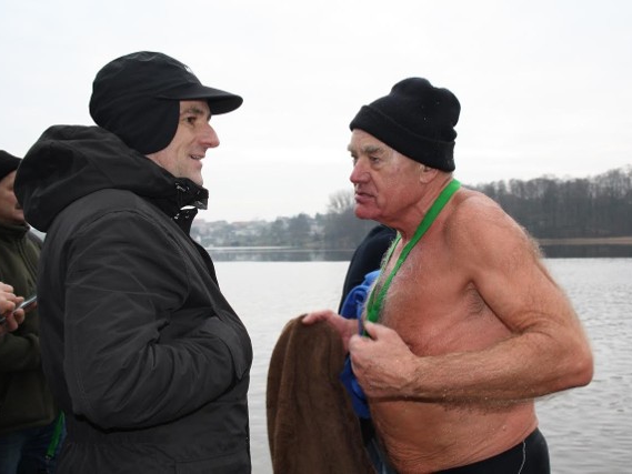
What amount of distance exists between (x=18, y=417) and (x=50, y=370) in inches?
80.8

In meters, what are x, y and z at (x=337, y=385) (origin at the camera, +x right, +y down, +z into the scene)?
(0.10, 0.70, 3.40)

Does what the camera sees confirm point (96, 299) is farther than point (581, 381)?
No

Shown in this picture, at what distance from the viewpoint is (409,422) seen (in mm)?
2962

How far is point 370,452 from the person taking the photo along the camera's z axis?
3573 mm

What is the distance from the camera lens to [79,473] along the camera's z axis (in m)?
2.27

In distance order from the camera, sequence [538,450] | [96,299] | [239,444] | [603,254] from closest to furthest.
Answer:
[96,299]
[239,444]
[538,450]
[603,254]

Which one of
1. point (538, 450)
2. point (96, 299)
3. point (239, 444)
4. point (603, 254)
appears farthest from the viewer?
point (603, 254)

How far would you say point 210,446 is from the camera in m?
2.29

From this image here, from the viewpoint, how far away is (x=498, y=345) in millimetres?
2445

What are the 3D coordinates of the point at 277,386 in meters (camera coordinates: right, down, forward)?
(-0.19, 0.73, 3.49)

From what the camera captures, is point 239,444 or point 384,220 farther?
point 384,220

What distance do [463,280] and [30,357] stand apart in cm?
273

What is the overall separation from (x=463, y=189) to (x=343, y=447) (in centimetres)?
131

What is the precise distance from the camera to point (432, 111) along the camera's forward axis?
9.80ft

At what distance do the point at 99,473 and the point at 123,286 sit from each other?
2.02ft

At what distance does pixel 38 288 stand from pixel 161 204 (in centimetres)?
49

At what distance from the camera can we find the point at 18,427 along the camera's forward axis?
4175 mm

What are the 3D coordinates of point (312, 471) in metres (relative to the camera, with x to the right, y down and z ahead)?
(-0.02, 1.08, 3.32)

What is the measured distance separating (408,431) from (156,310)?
1.33 meters

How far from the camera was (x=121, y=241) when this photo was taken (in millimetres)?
2109

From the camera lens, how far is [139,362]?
202cm

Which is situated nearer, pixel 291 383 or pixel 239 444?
pixel 239 444
